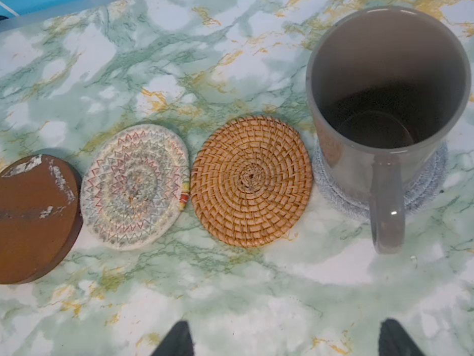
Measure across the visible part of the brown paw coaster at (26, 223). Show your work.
True span ≈ 10.8 cm
Edge pixels: (25, 157), (25, 281)
Apparent span = 281 - 157 = 124 px
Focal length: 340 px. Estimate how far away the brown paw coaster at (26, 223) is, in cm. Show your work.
Distance from the camera = focal length · true span / apparent span = 340 · 10.8 / 124 = 29.6 cm
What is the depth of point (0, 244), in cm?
29.9
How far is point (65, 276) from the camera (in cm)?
29.1
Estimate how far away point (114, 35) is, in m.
0.375
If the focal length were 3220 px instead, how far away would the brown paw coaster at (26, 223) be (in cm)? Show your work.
Distance from the camera = focal length · true span / apparent span = 3220 · 10.8 / 124 = 280.5 cm
